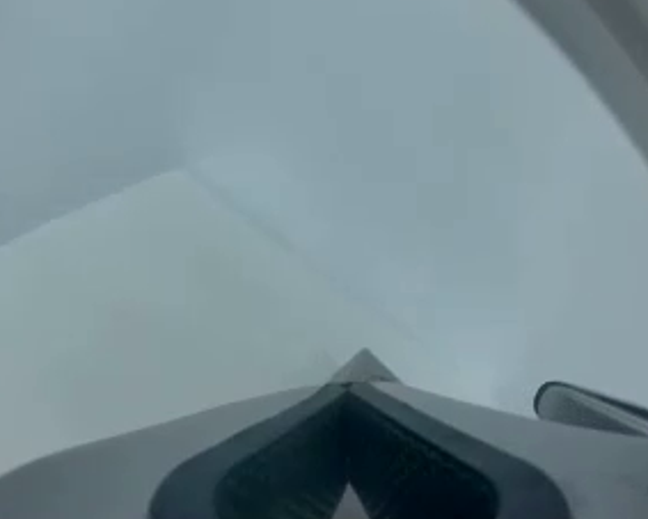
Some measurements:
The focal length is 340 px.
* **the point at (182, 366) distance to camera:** 0.310 m.
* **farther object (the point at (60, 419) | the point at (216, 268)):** The point at (216, 268).
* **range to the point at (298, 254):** 0.603 m.
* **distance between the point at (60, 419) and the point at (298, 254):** 0.440 m.
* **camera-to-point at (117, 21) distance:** 0.458 m.
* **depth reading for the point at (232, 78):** 0.486 m.
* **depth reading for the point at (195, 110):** 0.515 m.
